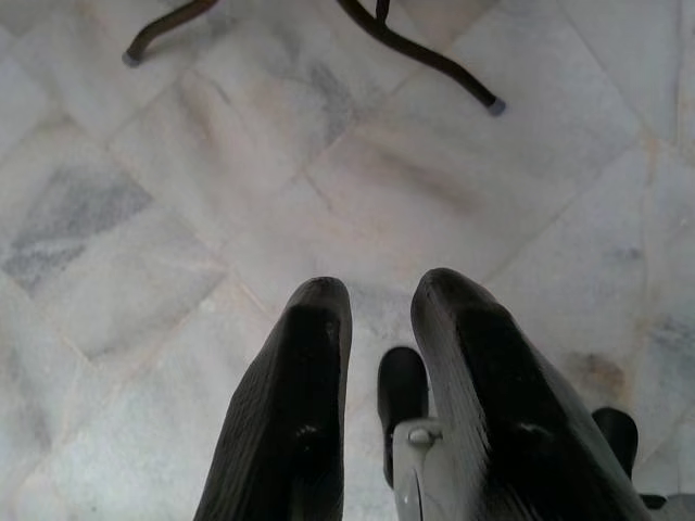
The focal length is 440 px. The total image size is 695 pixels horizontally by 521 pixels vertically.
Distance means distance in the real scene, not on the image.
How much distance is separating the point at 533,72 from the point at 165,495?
0.889m

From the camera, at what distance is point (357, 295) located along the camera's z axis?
26.72 inches

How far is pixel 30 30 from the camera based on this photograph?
0.834 m

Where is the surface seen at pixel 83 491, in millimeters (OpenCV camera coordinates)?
(-396, 339, 650)

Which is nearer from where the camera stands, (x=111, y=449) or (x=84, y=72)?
(x=111, y=449)

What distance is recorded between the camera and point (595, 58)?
756 millimetres

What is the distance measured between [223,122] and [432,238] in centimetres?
40.2

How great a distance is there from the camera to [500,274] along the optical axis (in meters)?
0.673

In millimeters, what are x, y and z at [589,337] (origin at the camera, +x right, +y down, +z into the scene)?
(351, 112, 650)

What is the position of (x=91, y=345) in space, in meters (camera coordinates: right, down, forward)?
(-0.406, 0.132, 0.689)

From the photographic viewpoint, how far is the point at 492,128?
2.363 feet

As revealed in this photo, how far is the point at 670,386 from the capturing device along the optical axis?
63.4 cm

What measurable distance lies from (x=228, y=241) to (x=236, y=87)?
0.273 m

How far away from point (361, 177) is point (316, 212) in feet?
0.300

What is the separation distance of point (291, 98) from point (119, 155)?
12.10 inches

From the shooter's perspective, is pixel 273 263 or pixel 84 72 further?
pixel 84 72

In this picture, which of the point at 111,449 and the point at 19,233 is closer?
the point at 111,449

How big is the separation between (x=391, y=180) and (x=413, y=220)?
7.5cm

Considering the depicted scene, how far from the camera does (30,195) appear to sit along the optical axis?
74.4cm

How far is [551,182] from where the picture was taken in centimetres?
69.6

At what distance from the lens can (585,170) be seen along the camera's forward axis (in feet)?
2.291
